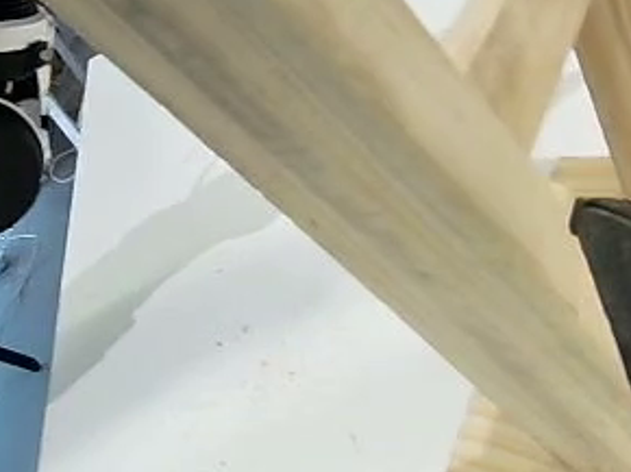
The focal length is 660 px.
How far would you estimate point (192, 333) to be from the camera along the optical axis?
33.2cm

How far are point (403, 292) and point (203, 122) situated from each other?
1.83 inches

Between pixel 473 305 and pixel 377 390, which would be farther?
pixel 377 390

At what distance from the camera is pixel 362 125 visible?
0.09 m

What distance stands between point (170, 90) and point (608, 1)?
138 mm

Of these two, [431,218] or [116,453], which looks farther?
[116,453]

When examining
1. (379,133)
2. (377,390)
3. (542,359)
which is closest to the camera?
(379,133)

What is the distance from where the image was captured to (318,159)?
9.5 centimetres

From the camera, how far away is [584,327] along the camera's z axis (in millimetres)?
125

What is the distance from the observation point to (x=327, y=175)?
0.10 meters

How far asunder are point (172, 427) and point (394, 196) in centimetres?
22.9

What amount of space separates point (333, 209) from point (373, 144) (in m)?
0.01

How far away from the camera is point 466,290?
0.373 feet

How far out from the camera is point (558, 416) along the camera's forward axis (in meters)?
0.14

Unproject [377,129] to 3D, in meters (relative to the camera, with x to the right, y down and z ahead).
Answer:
(0.008, -0.015, 0.091)

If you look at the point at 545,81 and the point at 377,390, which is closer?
the point at 545,81

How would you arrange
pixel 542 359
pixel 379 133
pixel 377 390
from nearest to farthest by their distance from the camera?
pixel 379 133 → pixel 542 359 → pixel 377 390

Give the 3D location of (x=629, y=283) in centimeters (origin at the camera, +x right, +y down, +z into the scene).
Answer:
(4.3, 0.6, 9.5)

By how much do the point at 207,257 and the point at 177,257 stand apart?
24 mm

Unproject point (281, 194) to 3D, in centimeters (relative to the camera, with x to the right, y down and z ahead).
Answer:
(-0.5, -0.7, 10.3)

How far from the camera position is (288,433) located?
26.5cm

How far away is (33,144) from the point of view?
0.34m
